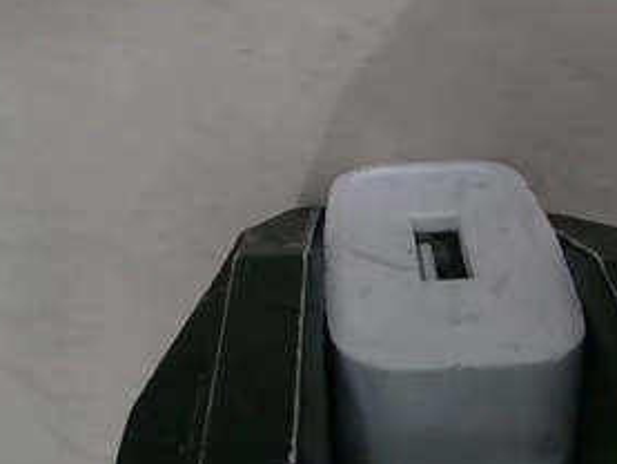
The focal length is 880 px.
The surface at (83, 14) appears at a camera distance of 9.2 cm.
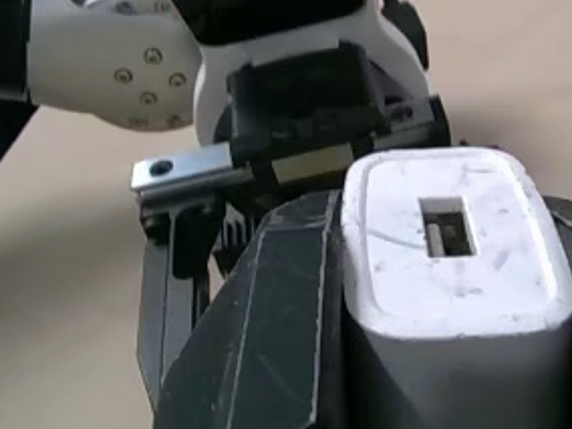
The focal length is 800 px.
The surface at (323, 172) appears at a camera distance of 20.4 cm.
